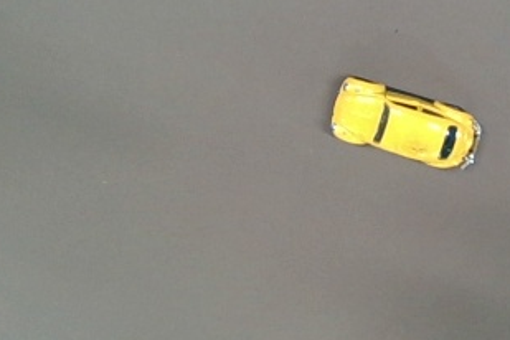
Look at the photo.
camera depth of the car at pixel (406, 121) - 455 millimetres
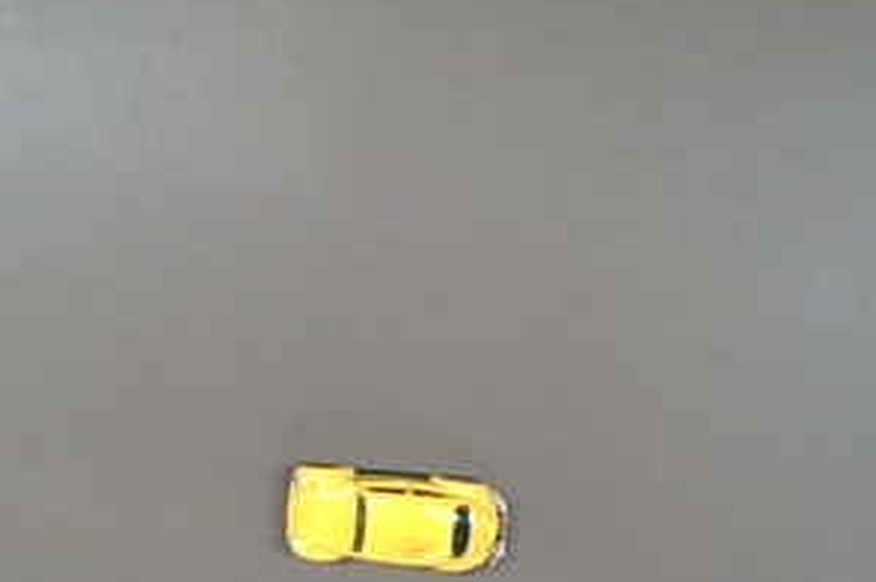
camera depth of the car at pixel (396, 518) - 561 millimetres
